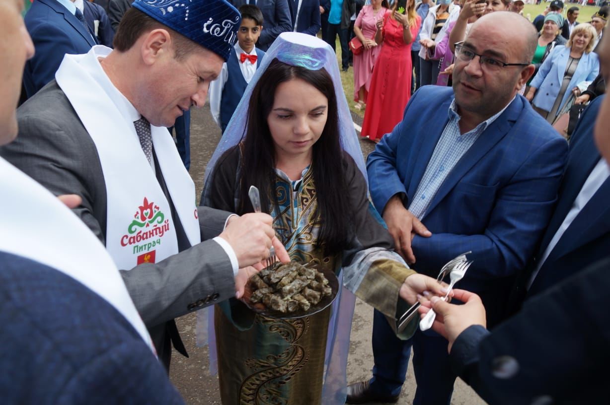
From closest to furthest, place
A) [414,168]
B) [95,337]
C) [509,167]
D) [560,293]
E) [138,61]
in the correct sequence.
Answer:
[95,337] < [560,293] < [138,61] < [509,167] < [414,168]

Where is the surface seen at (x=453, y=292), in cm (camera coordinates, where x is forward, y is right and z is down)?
(175, 55, 33)

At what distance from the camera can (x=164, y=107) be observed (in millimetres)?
1714

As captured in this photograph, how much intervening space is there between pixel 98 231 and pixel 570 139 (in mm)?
2165

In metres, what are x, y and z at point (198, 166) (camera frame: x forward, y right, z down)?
(5.90, -1.33, -0.46)

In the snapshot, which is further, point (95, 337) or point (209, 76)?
point (209, 76)

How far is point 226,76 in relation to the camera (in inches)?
181

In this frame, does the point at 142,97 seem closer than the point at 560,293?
No

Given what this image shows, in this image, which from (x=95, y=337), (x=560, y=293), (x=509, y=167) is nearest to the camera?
(x=95, y=337)

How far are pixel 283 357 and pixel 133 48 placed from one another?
1438 mm

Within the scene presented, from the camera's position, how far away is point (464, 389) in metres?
3.09

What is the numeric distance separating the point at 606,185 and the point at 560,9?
400 inches

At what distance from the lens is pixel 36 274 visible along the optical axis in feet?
1.94

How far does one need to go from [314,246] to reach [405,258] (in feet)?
1.68

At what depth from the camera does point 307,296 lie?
188 cm

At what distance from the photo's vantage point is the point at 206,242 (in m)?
1.59

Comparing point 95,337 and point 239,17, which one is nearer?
point 95,337

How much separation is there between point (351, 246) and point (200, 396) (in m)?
1.54

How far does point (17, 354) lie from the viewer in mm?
545

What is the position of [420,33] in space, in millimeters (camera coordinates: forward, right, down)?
(7727, 1897, -2770)

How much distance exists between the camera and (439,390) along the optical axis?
8.28 feet

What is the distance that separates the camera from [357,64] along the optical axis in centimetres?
858

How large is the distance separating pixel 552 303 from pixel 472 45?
1800 millimetres
